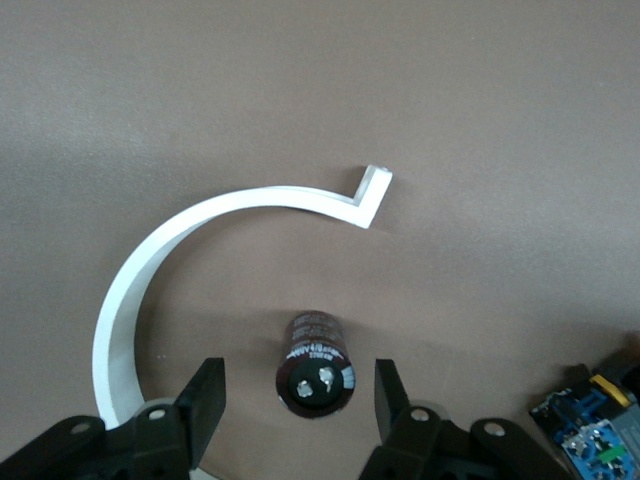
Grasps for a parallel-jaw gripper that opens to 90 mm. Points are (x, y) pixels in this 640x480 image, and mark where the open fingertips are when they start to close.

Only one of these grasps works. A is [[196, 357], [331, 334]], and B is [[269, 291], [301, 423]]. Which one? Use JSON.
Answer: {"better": "B", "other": "finger_hits_object"}

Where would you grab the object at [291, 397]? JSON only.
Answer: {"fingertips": [[255, 354], [373, 350]]}

